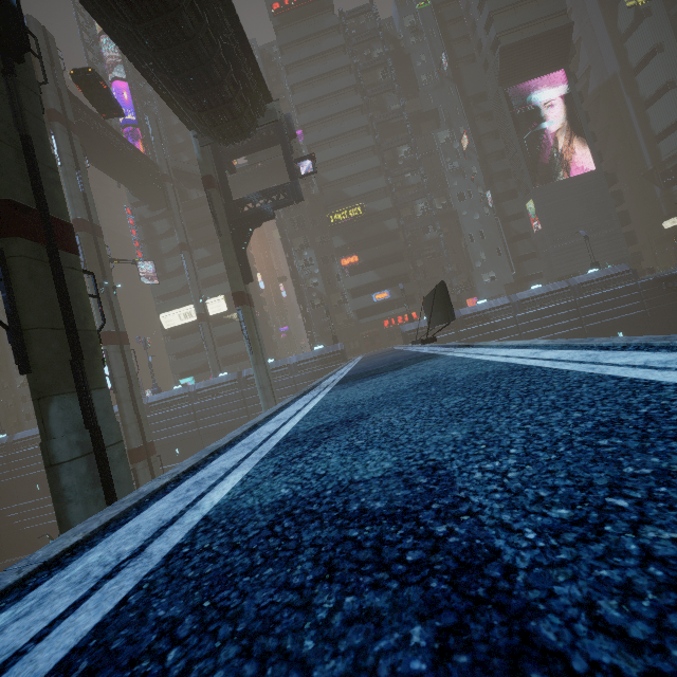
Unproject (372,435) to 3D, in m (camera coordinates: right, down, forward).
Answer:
(0.27, 0.75, 2.62)

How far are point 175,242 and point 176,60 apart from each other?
3927 cm

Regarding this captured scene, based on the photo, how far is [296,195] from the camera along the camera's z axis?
25.5 meters

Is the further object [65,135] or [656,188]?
[656,188]

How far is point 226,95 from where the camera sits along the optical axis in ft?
60.4

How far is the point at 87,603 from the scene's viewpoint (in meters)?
1.31

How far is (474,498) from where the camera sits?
129 cm

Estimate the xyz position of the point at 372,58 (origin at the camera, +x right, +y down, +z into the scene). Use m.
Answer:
(4.83, -39.34, 47.59)

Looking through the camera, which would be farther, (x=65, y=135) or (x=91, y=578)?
(x=65, y=135)

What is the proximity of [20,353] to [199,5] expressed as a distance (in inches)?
641

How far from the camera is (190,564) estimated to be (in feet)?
4.57

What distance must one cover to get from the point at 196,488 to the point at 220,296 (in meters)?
50.1

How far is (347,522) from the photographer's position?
1.38 m

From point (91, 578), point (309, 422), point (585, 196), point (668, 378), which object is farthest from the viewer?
point (585, 196)

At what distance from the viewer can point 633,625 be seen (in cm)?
67

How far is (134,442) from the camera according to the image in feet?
82.4

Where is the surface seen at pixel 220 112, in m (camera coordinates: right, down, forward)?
(-6.75, -12.92, 19.36)

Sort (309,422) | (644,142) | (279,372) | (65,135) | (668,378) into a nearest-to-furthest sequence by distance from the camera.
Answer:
(668,378) → (309,422) → (65,135) → (279,372) → (644,142)

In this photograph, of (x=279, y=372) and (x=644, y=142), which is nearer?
(x=279, y=372)

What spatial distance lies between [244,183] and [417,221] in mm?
23798

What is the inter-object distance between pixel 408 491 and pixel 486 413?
3.76 feet

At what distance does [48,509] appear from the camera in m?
39.5

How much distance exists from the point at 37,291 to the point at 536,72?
61.0 m
